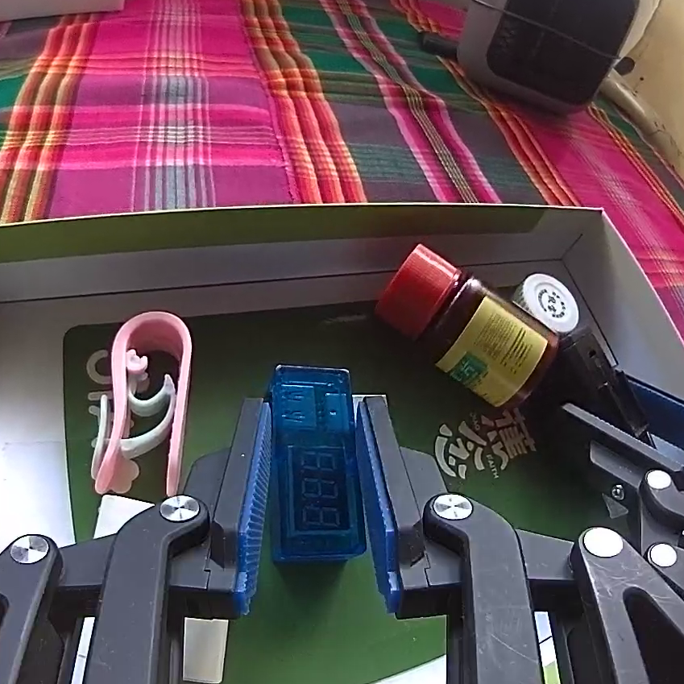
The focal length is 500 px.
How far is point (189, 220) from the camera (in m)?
0.136
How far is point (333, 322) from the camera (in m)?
0.164
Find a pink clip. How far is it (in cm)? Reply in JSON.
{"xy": [155, 331], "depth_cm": 12.9}
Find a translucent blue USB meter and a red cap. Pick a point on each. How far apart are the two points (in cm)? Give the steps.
Translucent blue USB meter: at (312, 411), depth: about 12.7 cm
Red cap: at (424, 279), depth: about 14.6 cm
Gap across the image: about 4.8 cm
Depth gap = 14.6 - 12.7 = 1.9 cm
Distance = sqrt(gap across the image^2 + depth gap^2) = sqrt(4.8^2 + 1.9^2) = 5.2 cm
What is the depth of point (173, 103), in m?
0.219
